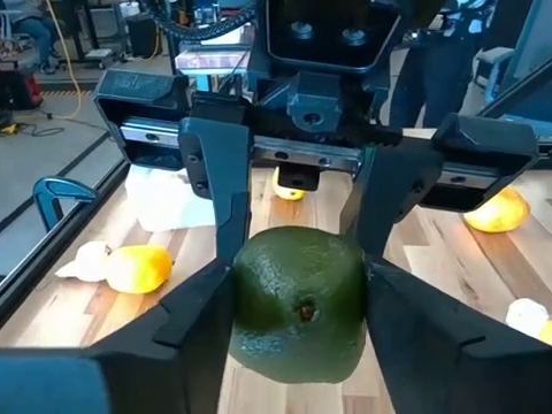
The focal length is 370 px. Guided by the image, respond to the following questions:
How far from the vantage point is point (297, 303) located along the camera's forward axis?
0.097 m

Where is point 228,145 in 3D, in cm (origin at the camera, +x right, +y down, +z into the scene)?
(-1.9, -2.4, 14.5)

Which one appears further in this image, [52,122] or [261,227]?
[52,122]

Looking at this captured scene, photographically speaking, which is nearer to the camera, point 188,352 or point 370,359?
point 188,352

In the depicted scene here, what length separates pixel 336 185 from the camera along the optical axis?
1.875 ft

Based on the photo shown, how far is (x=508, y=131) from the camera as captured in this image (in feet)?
0.482

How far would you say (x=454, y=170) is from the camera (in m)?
0.164

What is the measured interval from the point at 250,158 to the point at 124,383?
0.390 ft

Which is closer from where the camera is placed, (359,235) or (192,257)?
(359,235)

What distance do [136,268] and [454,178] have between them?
11.85 inches

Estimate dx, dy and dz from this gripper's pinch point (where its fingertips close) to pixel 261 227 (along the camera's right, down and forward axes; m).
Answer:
(-0.027, 0.006, 0.375)

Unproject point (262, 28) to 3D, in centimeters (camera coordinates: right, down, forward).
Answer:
(-0.5, -6.8, 14.1)

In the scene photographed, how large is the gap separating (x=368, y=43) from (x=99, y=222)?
1.497ft

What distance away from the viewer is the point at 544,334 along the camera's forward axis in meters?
0.299

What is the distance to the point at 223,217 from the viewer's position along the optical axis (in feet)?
0.473

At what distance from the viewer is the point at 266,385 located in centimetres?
29.6

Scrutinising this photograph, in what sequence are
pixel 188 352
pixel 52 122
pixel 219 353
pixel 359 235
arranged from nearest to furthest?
pixel 188 352, pixel 219 353, pixel 359 235, pixel 52 122

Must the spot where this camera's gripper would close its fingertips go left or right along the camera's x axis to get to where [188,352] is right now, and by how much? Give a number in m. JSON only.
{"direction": "left", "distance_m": 0.022}

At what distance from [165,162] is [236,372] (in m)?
0.197

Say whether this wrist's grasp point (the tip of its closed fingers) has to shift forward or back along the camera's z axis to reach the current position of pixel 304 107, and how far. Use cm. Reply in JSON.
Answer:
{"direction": "forward", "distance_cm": 3.7}

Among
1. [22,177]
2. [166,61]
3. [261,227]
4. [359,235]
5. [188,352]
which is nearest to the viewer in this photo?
[188,352]

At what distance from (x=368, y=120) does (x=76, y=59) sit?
19.731 ft

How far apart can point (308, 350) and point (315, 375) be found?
0.012m

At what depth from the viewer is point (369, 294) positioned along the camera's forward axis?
9.7 centimetres

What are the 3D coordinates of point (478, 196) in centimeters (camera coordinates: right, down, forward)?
(9.8, -0.5, 18.1)

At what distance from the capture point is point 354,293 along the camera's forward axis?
10.0 centimetres

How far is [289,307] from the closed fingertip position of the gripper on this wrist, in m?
0.015
